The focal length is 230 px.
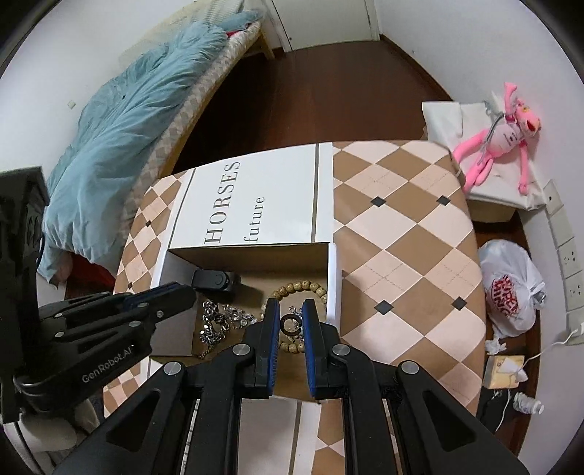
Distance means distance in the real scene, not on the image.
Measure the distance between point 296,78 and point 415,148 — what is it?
56.63 inches

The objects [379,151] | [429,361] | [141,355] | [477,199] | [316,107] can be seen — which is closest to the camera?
[141,355]

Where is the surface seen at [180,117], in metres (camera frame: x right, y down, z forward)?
(-0.345, -0.412, 0.555)

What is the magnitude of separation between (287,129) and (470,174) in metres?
0.853

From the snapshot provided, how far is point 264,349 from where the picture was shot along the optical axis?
3.13 inches

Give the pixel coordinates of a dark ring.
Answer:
(291, 324)

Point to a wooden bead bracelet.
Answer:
[303, 287]

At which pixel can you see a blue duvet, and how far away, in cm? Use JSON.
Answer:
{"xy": [120, 135], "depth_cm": 37.8}

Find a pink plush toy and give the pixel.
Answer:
[500,135]

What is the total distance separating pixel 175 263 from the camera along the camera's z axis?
226 mm

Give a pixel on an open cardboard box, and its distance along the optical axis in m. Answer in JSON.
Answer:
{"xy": [334, 278], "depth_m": 0.155}

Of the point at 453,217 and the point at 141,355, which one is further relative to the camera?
the point at 453,217

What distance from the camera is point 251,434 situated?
0.183 meters

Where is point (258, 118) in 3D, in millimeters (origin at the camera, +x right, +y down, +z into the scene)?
(-184, -745, 1124)

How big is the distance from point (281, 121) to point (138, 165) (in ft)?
2.739

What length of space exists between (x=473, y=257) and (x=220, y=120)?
150.9 cm

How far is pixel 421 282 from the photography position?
0.647 feet

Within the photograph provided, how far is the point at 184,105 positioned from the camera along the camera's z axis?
0.570 m

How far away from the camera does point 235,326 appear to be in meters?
0.235

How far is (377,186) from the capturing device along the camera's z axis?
251 mm

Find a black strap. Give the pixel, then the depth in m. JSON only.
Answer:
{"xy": [214, 280], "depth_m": 0.203}

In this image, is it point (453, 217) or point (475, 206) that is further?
point (475, 206)

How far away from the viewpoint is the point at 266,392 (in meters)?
0.064
